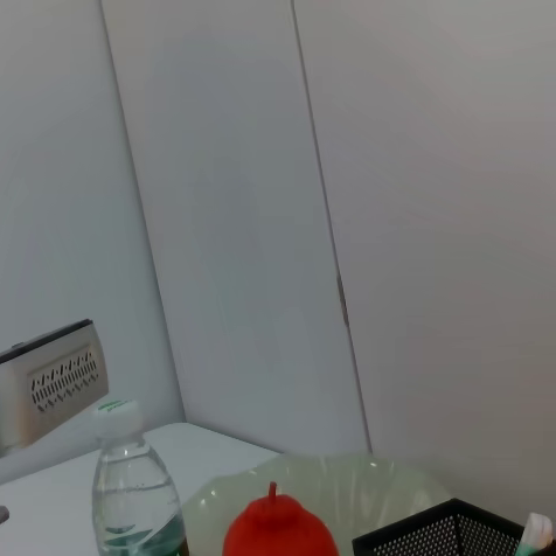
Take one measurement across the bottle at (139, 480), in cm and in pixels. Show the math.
Real span ≈ 5.2 cm
Edge pixels: (94, 480), (172, 480)
Apparent span = 172 - 94 = 78 px
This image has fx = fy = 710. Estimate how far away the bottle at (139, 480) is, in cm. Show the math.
Depth = focal length · real span / apparent span = 710 · 5.2 / 78 = 47.3 cm
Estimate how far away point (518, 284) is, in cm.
50.3
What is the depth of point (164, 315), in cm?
103.1
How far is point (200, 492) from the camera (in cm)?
61.7
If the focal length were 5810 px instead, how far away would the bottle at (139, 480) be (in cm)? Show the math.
Depth = focal length · real span / apparent span = 5810 · 5.2 / 78 = 387.3 cm
